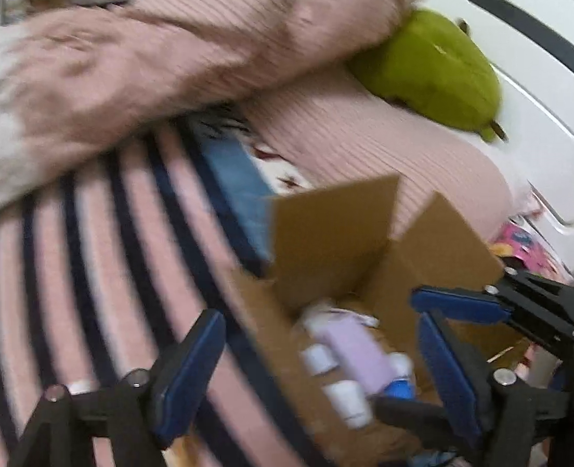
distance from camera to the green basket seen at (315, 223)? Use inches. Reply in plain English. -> I can't spot any green basket.
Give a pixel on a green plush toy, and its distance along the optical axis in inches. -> (427, 74), 19 in
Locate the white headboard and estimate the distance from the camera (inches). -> (557, 33), 15 in
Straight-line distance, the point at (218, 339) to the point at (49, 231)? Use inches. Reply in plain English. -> Close to 14 in.
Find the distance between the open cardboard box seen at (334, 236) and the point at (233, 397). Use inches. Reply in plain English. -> roughly 7 in
